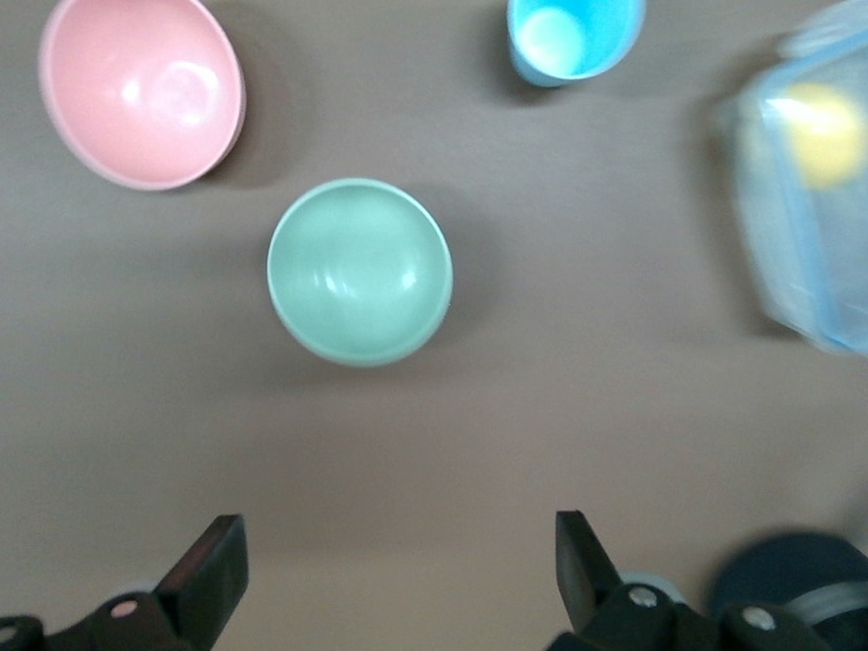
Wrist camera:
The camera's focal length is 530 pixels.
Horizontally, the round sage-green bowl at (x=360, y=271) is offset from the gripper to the left.
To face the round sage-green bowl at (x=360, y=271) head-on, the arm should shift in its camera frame up.
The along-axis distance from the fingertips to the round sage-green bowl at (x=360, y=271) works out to 268 mm.
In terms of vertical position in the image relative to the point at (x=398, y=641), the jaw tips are further up.
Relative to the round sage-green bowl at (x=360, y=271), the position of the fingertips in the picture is lower.
